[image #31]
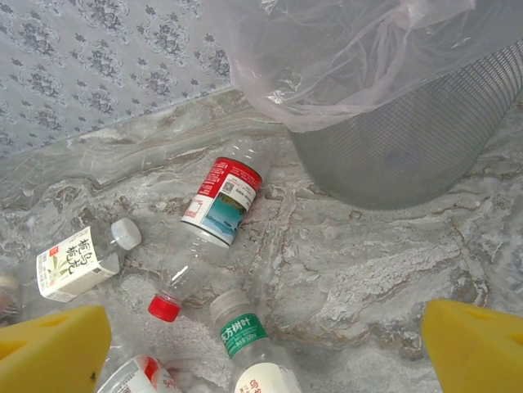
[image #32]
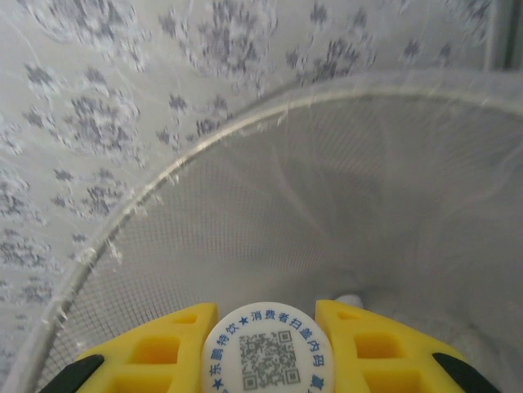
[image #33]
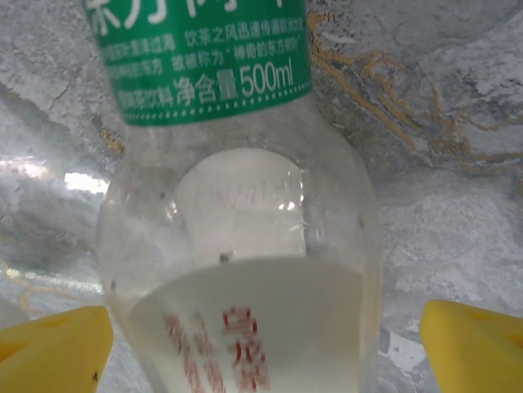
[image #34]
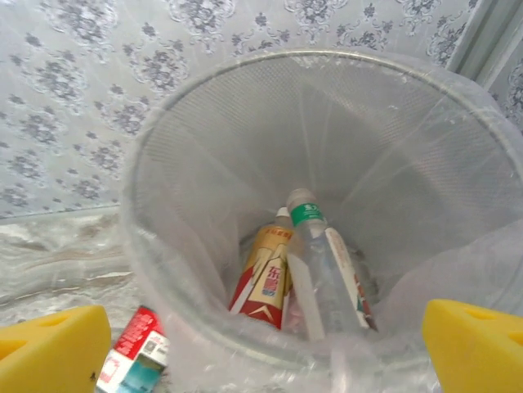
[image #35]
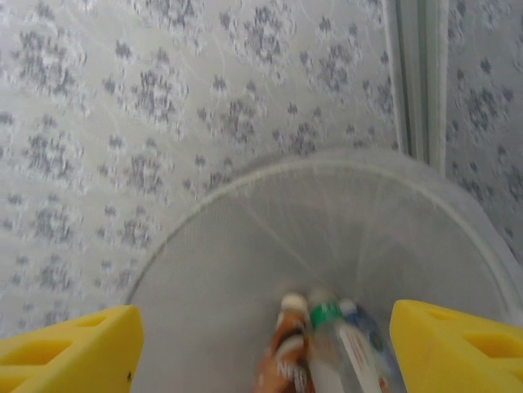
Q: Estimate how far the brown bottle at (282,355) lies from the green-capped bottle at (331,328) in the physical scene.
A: 2.4 inches
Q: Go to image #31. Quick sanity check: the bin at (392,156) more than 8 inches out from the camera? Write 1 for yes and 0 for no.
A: 1
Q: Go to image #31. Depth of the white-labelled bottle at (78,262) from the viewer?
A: 15.3 inches
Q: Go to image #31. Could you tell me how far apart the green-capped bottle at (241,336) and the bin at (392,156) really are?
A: 8.1 inches
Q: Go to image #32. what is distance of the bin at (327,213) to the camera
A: 8.9 inches
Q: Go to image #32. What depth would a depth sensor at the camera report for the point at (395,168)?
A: 6.6 inches
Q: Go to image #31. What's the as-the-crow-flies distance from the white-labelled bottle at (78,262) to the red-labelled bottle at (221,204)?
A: 7.8 inches
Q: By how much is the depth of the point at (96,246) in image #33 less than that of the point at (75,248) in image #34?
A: 14.5 inches
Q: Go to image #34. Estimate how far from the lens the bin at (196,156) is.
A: 11.1 inches
